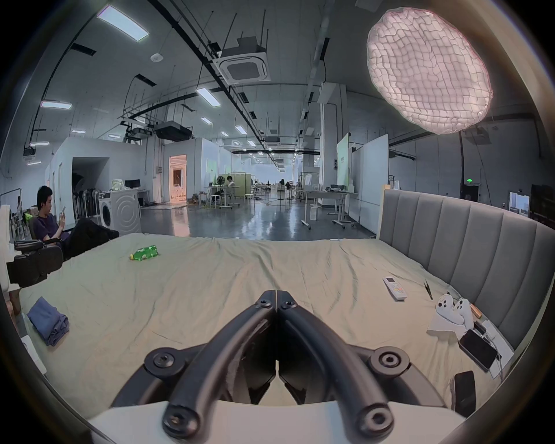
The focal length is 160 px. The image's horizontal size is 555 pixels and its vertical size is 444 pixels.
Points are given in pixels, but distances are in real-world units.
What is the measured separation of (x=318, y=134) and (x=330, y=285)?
7439 millimetres

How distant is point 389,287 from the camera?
1.565 feet

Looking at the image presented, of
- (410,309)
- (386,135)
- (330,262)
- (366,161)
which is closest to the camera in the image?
(410,309)

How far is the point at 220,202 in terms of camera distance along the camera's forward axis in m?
5.465

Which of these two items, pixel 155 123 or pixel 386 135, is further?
pixel 155 123

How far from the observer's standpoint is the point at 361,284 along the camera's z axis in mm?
533

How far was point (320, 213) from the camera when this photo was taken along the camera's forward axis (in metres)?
4.754

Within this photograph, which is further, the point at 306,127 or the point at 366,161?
the point at 306,127

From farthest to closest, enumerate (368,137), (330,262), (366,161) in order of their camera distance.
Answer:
(368,137) > (366,161) > (330,262)

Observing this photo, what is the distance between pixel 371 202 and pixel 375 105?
5.849 meters

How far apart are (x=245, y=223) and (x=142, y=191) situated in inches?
218.04

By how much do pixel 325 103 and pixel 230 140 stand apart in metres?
4.922

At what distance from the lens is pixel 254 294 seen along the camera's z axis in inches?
19.33

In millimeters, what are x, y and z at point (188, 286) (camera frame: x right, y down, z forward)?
(-317, 227, 500)

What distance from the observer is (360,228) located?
3196 millimetres

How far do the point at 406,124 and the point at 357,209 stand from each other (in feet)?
20.657

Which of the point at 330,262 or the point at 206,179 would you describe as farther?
the point at 206,179

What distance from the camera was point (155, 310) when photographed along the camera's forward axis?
1.137 feet

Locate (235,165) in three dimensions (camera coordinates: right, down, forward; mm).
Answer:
(-1936, -2604, 7087)

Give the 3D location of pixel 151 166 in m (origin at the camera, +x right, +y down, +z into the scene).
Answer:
(-5.444, -2.410, 5.444)

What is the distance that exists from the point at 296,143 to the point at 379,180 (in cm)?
571.9

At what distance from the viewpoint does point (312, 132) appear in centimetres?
647.2

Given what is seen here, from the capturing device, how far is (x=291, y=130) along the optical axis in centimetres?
735.9
